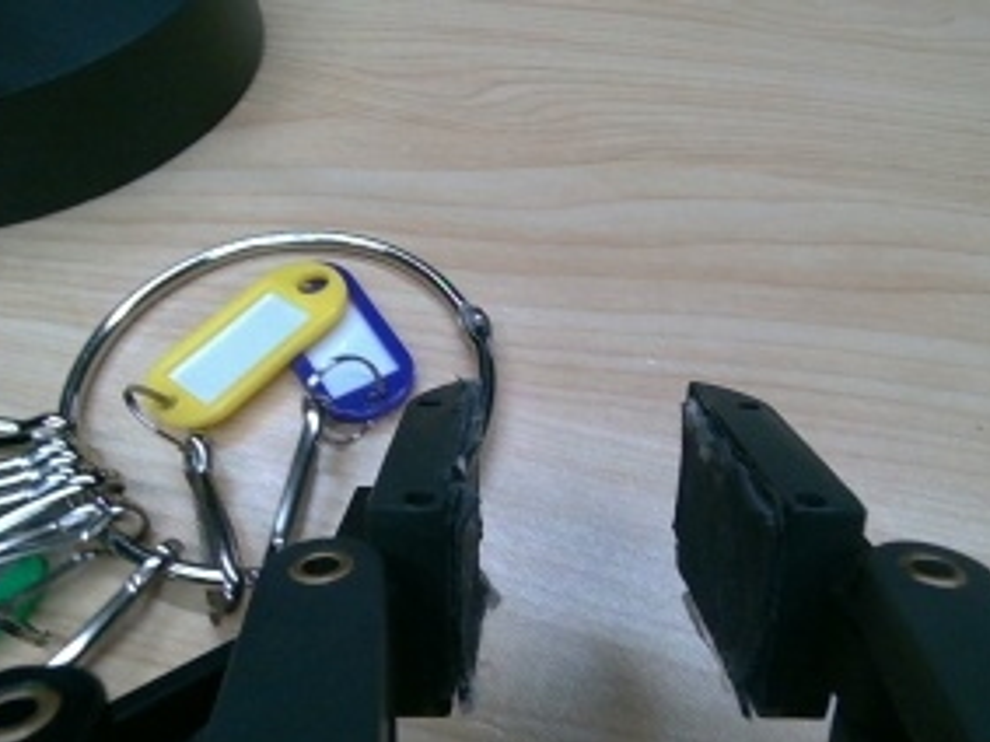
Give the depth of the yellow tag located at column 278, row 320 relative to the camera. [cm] 15.7
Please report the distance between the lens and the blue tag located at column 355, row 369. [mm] 152
